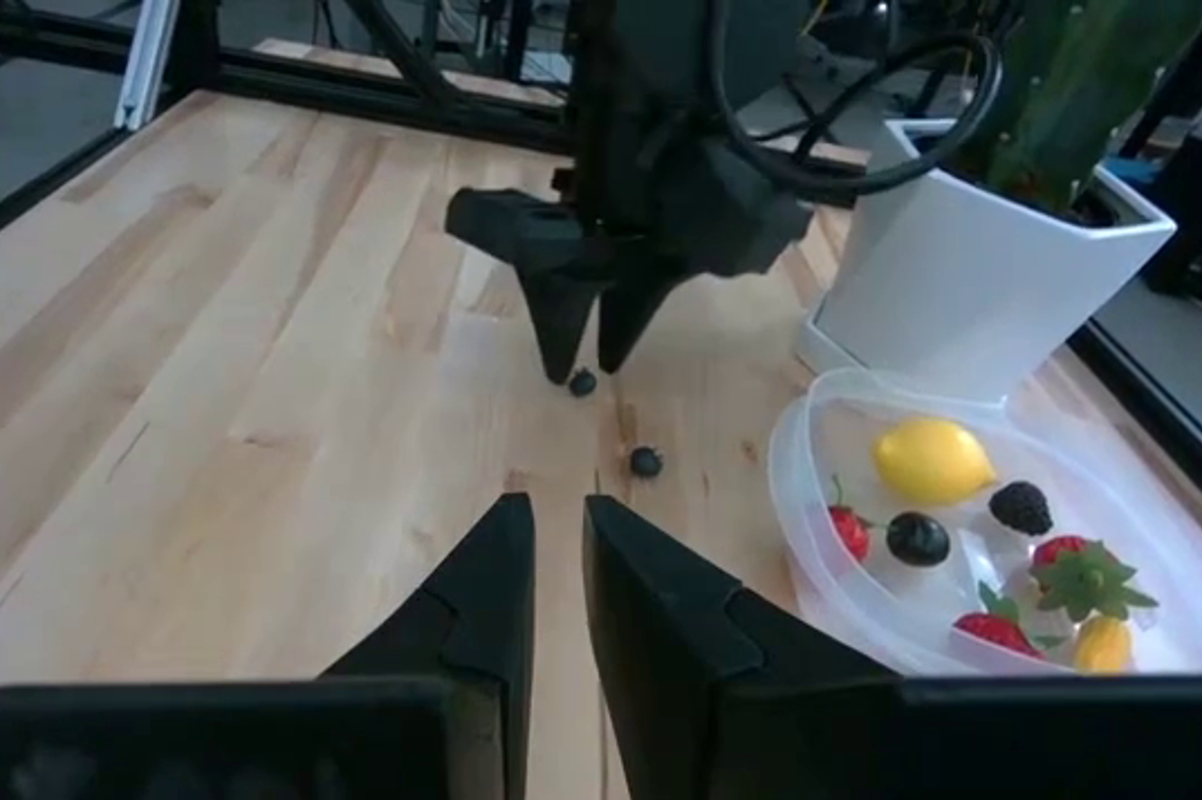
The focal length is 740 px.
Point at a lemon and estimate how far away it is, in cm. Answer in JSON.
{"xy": [929, 456], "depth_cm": 35.4}
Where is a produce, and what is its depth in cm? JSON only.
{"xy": [1019, 512], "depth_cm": 35.6}
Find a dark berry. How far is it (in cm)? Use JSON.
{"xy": [646, 460], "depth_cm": 36.2}
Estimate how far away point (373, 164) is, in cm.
58.6
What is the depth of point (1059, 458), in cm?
40.3
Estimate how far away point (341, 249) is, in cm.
47.7
